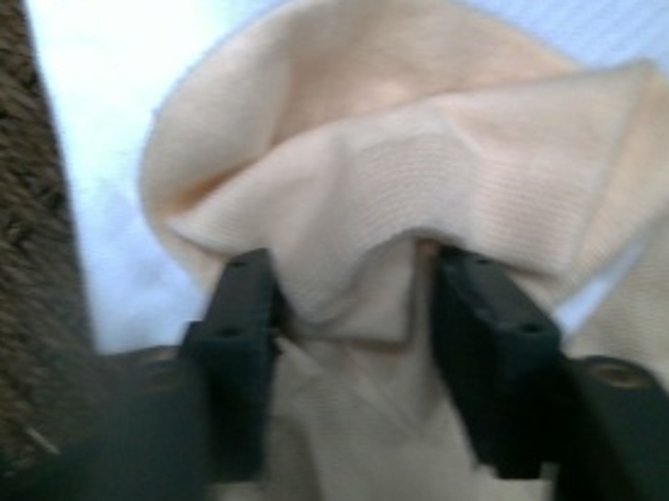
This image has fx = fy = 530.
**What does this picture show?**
A black two-fingered gripper is over a crumpled peach cloth lying on a pale surface, with a brown, rough-textured area along the left side.

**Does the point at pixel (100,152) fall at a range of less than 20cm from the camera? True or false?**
true

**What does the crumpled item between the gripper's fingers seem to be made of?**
Soft ribbed fabric

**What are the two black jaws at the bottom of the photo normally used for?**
They are used to grasp and hold objects.

